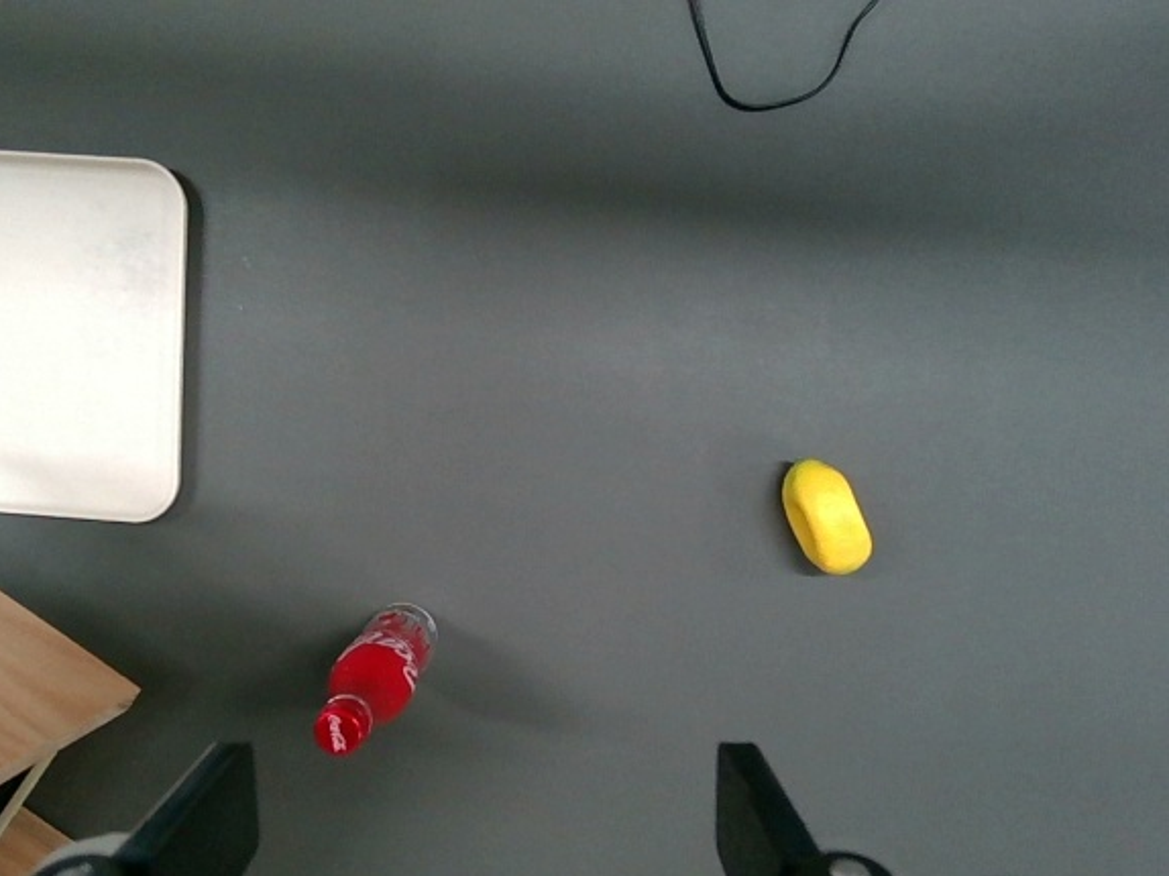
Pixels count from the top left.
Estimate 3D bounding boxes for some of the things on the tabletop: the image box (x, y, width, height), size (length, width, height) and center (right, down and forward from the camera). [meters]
- red soda bottle: [314, 603, 124, 153]; [0.045, 0.043, 0.191]; [-0.129, 0.144, 0.501] m
- yellow toy: [782, 458, 90, 116]; [0.082, 0.043, 0.052]; [0.171, 0.056, 0.584] m

